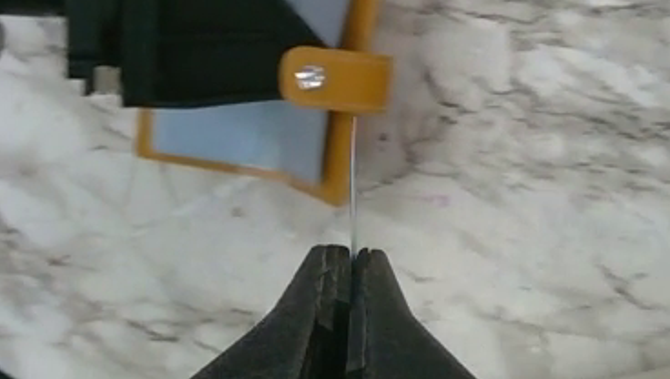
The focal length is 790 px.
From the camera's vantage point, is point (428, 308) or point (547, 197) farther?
point (428, 308)

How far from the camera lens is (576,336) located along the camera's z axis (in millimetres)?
329

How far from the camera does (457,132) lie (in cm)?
34.4

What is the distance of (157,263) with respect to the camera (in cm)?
41.3

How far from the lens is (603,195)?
12.63 inches

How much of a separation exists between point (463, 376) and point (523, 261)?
10.20 inches

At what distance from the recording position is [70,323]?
43.9 centimetres

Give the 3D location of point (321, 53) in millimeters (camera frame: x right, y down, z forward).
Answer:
(-4, -47, 275)

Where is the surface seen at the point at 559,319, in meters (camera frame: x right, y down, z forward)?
(0.096, 0.055, 0.332)

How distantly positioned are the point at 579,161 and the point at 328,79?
11.8 centimetres

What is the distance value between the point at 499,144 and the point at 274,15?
117mm

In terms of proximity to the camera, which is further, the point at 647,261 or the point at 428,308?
the point at 428,308

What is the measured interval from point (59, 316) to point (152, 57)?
0.773 feet

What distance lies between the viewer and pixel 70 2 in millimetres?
240

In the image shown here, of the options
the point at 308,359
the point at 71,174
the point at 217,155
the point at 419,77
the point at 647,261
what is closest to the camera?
the point at 308,359

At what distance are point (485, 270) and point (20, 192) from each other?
10.32 inches

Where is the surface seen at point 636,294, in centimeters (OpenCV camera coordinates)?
(12.4, 4.3, 31.8)

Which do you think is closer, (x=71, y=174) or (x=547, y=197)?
(x=547, y=197)

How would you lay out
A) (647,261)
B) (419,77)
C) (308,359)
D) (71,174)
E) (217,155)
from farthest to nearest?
(71,174)
(217,155)
(419,77)
(647,261)
(308,359)

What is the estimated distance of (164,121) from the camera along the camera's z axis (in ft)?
1.293

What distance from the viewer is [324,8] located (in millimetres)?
325

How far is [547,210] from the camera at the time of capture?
0.331 m

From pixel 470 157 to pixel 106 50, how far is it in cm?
16.2
